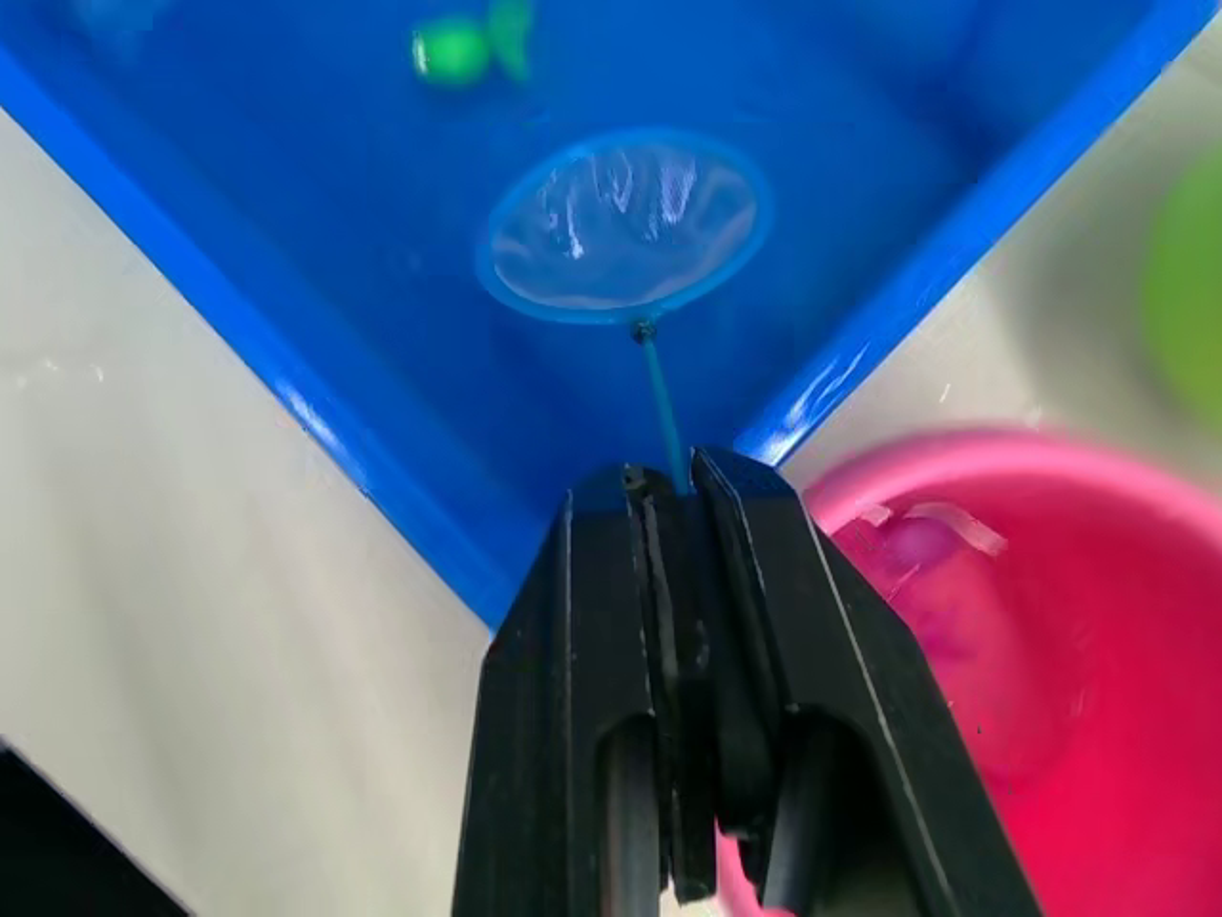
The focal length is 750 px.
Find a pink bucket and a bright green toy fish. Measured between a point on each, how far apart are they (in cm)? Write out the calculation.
Pink bucket: pixel (1072, 639), depth ~ 18.4 cm
Bright green toy fish: pixel (455, 48), depth ~ 22.5 cm
Difference across the image ~ 23.3 cm
Depth difference = 22.5 - 18.4 = 4.1 cm
Straight-line distance = sqrt(difference across the image**2 + depth difference**2) = sqrt(23.3**2 + 4.1**2) = 23.7 cm
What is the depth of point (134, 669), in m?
0.230
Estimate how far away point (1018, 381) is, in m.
0.217
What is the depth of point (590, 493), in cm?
7.7
